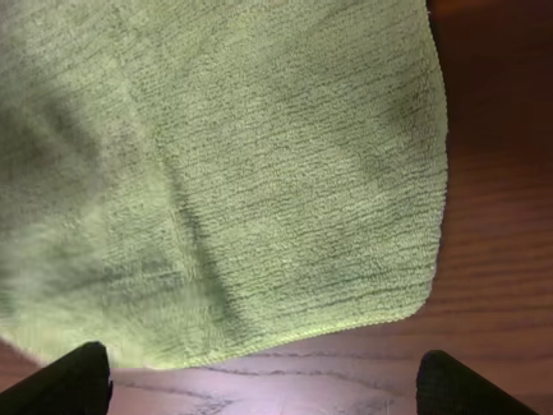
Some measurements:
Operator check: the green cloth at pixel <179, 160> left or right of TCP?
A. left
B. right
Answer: A
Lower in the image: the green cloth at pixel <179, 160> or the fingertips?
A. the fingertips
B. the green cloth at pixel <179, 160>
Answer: A
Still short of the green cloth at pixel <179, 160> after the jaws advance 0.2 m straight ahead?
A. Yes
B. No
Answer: B
